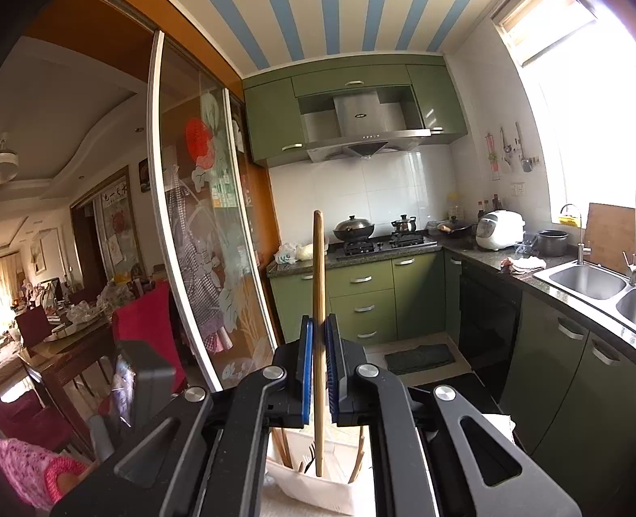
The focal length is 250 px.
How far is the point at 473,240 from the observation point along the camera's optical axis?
1484mm

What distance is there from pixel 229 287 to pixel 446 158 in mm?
2132

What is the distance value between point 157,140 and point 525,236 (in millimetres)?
1912

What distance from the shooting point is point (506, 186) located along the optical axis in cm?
134.3

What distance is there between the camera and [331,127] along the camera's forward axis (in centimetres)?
199.1

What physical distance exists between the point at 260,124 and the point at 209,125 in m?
0.652

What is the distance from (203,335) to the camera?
2.917 feet

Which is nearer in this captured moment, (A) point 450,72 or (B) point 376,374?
(B) point 376,374

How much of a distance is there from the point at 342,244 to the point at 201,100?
152.9 centimetres

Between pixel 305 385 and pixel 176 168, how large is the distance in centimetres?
103.1

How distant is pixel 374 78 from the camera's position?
60.58 inches

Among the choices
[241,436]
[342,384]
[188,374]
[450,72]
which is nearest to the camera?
[241,436]

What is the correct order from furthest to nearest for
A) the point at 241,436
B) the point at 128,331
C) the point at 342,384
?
the point at 128,331 → the point at 342,384 → the point at 241,436

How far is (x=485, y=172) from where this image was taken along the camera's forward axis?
154.1 centimetres

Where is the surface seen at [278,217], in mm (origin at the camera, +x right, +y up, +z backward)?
(-355, 369, -2224)

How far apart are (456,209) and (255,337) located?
1933 mm

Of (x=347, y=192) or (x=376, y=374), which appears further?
(x=347, y=192)

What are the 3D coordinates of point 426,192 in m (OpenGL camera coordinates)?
(0.991, 0.601, -2.066)

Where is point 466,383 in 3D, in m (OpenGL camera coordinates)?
(0.923, -0.765, -1.200)

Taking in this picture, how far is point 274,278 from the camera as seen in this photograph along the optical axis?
175.0cm

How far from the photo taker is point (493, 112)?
1.225 metres

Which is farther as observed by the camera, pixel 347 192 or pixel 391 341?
pixel 347 192

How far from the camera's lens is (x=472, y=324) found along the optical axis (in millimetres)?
1241
